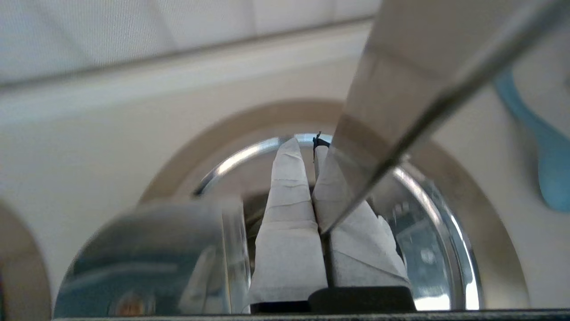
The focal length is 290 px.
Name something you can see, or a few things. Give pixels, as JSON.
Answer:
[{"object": "ladle handle", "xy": [400, 142]}]

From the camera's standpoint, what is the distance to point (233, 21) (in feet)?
0.84

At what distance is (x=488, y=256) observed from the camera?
0.23 m

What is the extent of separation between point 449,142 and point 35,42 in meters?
0.37

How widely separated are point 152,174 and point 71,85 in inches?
4.66

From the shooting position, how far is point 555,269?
0.22 metres

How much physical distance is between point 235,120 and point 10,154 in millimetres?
210

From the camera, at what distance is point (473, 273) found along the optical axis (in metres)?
0.22

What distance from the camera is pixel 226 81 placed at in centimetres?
28.5

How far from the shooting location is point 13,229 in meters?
0.24

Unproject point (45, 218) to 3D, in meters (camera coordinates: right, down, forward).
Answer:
(-0.204, 0.048, 0.240)

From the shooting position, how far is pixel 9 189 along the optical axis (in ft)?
0.82

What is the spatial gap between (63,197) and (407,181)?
0.986 ft

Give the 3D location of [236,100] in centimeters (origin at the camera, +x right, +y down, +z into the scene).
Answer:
(-4.8, -5.9, 27.7)

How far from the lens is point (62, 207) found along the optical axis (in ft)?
0.80
